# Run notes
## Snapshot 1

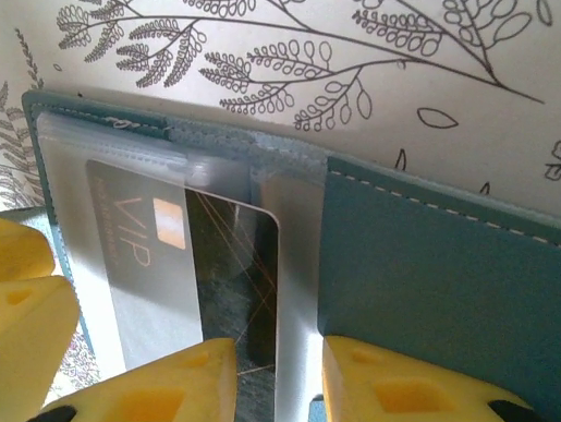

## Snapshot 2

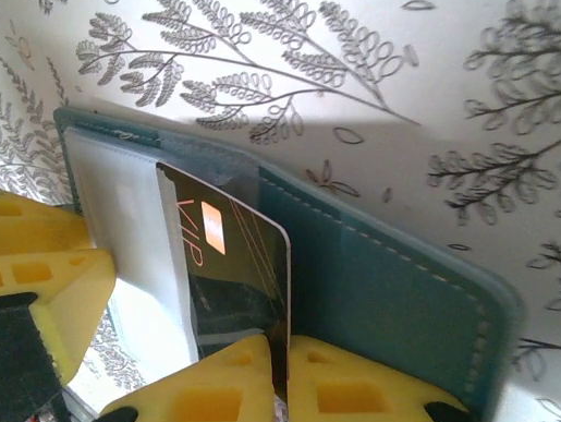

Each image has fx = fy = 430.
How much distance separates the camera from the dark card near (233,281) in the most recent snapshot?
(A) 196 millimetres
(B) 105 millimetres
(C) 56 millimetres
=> (B)
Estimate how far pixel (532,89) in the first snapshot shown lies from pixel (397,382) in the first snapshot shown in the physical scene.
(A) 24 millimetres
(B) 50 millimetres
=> (B)
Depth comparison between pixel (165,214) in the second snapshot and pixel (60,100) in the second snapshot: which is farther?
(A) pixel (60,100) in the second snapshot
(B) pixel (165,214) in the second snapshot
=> (A)
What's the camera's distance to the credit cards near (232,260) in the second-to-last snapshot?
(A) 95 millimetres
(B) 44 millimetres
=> (A)
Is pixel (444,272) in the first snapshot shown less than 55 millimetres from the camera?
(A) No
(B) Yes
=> (A)
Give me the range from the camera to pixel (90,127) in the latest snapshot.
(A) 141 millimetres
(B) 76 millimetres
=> (A)
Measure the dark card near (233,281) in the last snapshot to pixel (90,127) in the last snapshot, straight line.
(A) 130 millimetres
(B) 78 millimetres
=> (B)
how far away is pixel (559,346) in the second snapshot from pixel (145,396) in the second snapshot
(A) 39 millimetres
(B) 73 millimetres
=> (B)
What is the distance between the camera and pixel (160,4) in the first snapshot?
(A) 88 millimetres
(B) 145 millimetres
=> (A)
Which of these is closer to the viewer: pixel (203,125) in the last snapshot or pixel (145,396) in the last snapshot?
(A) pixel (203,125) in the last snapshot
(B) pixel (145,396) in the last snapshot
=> (B)
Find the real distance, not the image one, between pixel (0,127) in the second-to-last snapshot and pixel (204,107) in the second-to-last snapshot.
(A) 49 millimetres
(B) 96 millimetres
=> (B)
